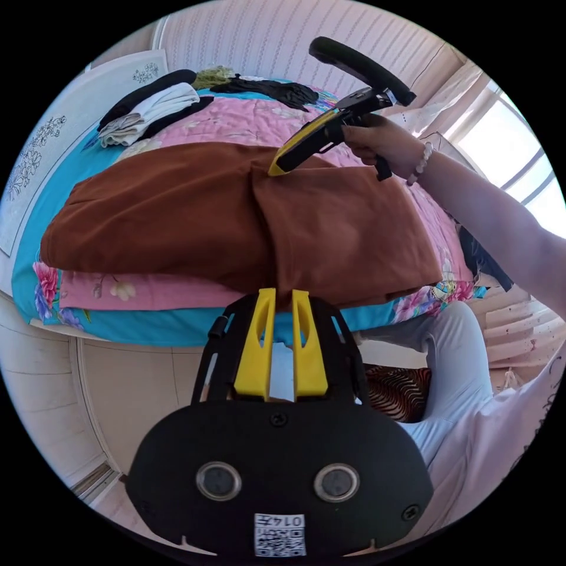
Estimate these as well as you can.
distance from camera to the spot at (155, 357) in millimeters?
601 mm

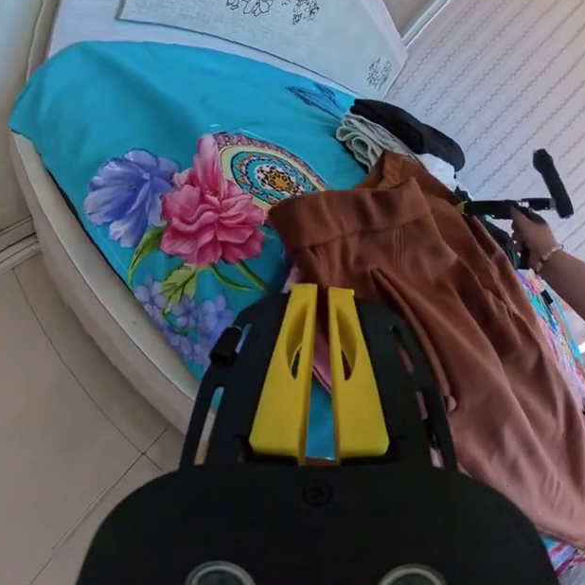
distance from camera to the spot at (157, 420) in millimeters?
589 mm

